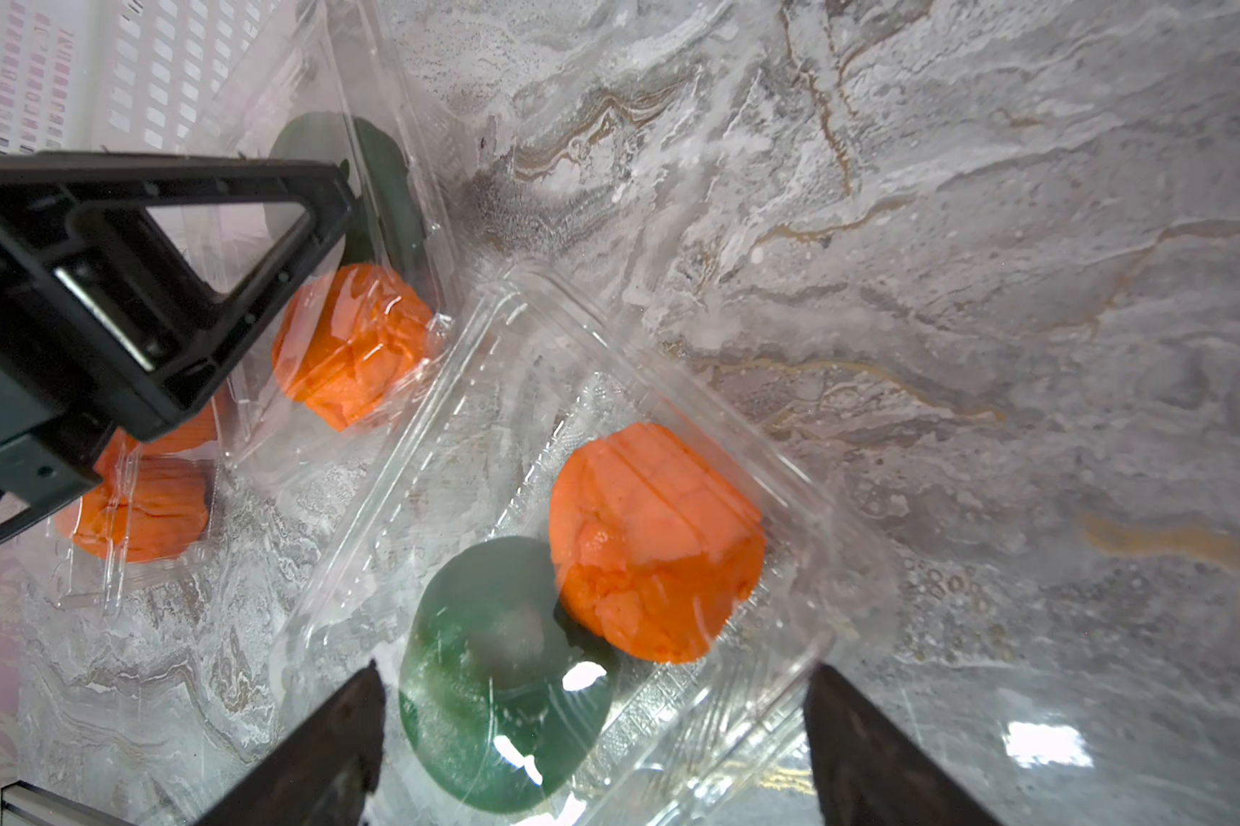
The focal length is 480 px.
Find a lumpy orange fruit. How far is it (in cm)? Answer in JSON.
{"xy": [655, 534], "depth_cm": 12.3}
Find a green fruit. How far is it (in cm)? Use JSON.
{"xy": [508, 677], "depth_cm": 13.1}
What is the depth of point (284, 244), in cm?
14.6
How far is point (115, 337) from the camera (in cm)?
12.4
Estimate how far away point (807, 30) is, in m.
0.16
